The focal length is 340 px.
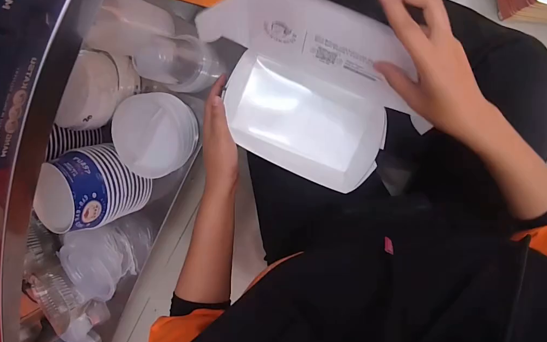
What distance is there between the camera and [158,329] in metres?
0.399

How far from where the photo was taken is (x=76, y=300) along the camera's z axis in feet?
1.879

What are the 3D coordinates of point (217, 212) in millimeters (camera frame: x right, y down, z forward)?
(-67, 52, 404)

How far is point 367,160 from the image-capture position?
42.3cm

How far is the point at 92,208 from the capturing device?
0.434 metres

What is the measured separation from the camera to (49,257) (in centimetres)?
63.0

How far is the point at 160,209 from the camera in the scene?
2.245ft

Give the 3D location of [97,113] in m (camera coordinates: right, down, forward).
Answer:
(-0.267, -0.079, 0.452)

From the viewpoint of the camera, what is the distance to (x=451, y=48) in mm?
232

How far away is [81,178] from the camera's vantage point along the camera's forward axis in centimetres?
41.6

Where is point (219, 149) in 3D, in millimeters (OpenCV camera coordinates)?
(-64, -25, 398)

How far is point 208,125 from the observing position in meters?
0.409
